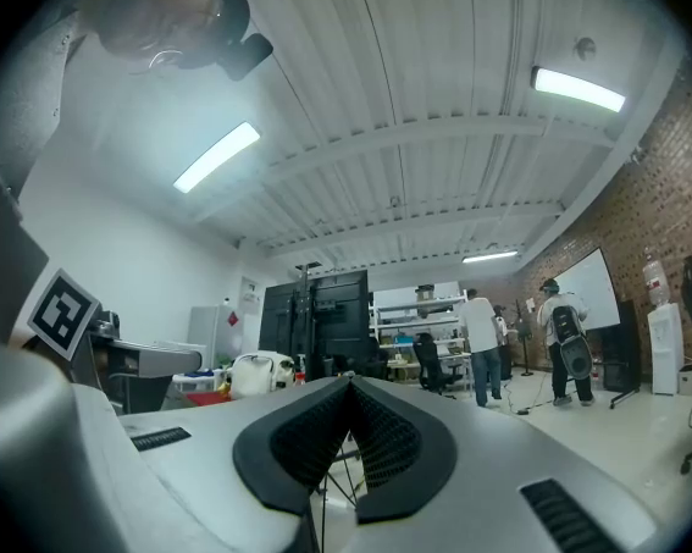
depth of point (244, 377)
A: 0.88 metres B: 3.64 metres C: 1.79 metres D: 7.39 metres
A

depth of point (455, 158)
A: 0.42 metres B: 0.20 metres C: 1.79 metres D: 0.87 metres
C

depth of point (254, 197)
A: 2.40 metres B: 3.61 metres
A

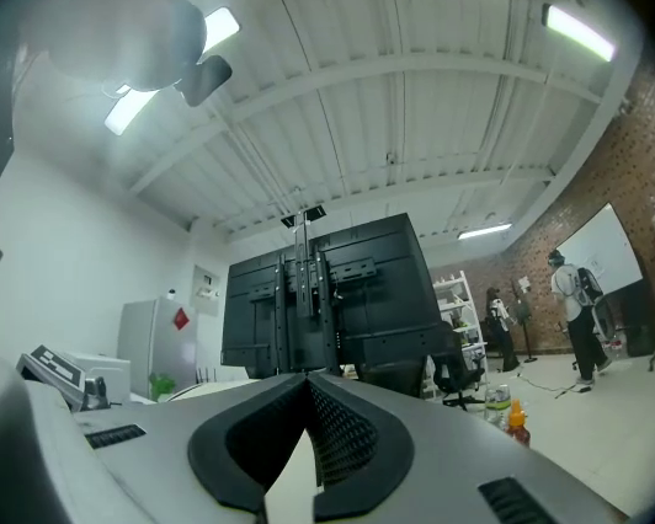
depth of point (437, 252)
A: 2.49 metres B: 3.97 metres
B

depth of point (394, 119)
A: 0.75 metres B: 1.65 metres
B

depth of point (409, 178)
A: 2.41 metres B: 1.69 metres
A

